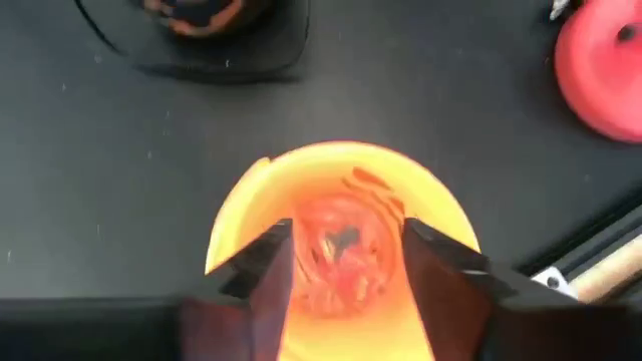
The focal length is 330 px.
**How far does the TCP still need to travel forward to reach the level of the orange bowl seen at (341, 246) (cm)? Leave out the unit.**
14.3

